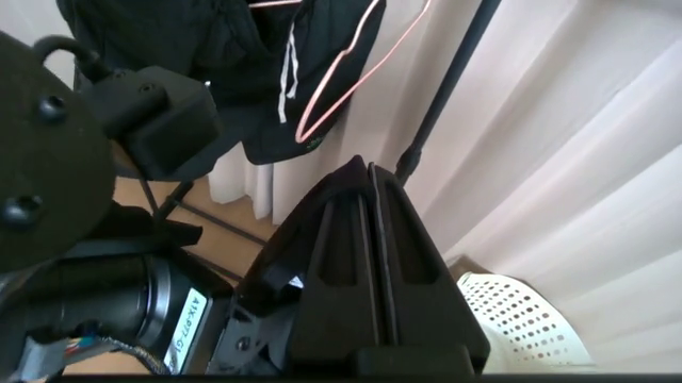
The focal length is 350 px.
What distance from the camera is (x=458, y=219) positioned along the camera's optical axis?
97.7 centimetres

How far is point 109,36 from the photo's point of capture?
1.493 feet

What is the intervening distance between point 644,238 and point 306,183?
0.905m

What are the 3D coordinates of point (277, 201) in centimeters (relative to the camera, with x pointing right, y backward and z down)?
(-21.8, -123.2, 3.5)

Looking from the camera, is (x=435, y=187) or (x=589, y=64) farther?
(x=435, y=187)

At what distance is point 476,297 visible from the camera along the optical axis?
3.977ft

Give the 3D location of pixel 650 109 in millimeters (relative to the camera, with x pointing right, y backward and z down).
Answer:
(537, -595, -143)

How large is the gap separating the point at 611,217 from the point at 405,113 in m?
0.513

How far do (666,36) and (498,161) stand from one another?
1.183ft

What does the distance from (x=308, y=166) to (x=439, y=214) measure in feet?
1.408

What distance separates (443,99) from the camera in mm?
496

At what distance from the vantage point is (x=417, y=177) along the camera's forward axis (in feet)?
2.960

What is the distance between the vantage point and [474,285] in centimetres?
112.8

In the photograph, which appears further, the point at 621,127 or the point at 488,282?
the point at 488,282

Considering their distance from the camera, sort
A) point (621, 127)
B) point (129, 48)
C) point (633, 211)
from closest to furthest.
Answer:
point (129, 48), point (621, 127), point (633, 211)

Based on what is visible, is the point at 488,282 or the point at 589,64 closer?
the point at 589,64

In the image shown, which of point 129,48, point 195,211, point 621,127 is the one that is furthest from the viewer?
point 195,211

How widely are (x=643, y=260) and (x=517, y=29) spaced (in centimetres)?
63.1

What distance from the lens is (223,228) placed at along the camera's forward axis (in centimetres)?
137.8

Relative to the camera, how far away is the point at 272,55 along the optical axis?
537 millimetres

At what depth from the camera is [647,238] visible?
30.16 inches

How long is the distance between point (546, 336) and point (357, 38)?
109.2 centimetres

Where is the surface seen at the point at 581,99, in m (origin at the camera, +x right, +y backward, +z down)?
(0.419, -0.599, -0.160)
